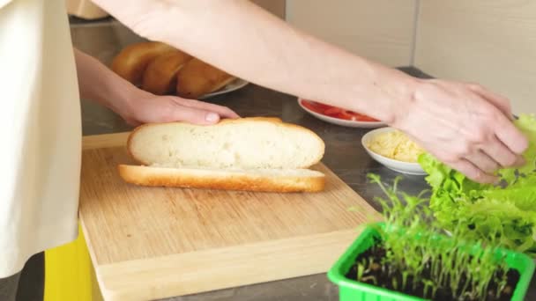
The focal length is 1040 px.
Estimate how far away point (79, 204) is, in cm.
124.8
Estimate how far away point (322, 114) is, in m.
1.536
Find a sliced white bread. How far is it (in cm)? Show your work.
Location: (227, 157)
Edges: (131, 155), (322, 157)
Apparent size = √((322 - 131)² + (157 - 155)²) = 191 px
Physical size ≈ 24.3 cm
Distance = focal length · physical size / apparent size = 1040 · 24.3 / 191 = 132.3 cm
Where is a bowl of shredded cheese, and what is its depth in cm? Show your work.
Location: (393, 150)
Edges: (365, 134), (425, 172)
Apparent size = √((425 - 365)² + (172 - 134)²) = 71 px
Physical size ≈ 9.5 cm
Distance = focal length · physical size / apparent size = 1040 · 9.5 / 71 = 139.2 cm
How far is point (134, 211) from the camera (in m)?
1.227
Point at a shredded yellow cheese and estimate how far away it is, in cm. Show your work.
Location: (395, 146)
Edges: (370, 140), (422, 152)
Apparent size = √((422 - 370)² + (152 - 140)²) = 53 px
Physical size ≈ 7.1 cm
Distance = focal length · physical size / apparent size = 1040 · 7.1 / 53 = 139.3 cm
